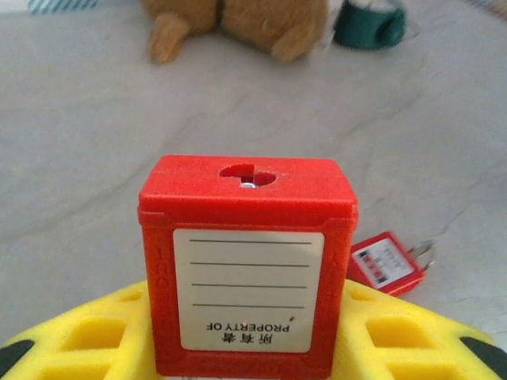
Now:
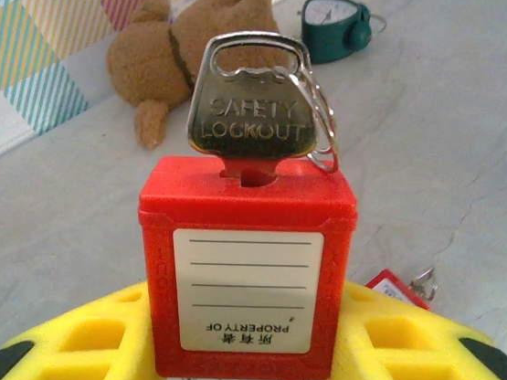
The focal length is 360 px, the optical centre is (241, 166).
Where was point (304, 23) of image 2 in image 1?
[346, 2]
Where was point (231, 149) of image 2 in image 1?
moved
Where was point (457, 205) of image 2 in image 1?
[455, 202]
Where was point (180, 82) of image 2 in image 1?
[210, 10]
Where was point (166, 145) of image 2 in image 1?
[177, 65]
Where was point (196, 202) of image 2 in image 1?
moved
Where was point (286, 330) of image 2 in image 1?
moved
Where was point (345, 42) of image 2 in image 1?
[378, 34]
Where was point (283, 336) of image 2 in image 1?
moved
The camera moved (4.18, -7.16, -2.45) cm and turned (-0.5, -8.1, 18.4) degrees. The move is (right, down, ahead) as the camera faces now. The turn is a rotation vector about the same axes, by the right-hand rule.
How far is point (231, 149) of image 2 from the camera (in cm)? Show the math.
Same point in image 1: it moved, so can't triangulate
Depth ≈ 6.7 cm
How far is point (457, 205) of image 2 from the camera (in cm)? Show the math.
Same point in image 1: (455, 202)
Lens distortion: small
With the camera's turn undone = (455, 202) rotated by (0.5, 8.1, -18.4) degrees = (530, 117)
Disparity in y = 117 - 205 = -88 px
Pixels from centre = 117 - 166 = -49 px
Depth = (focal length × move down - pixels from centre × move ahead) / disparity = (360 × (-7.16) - (-49) × (-2.45)) / (-88) = (-2577.6 - 120.05) / (-88) = -2697.65 / (-88) = 30.7 cm
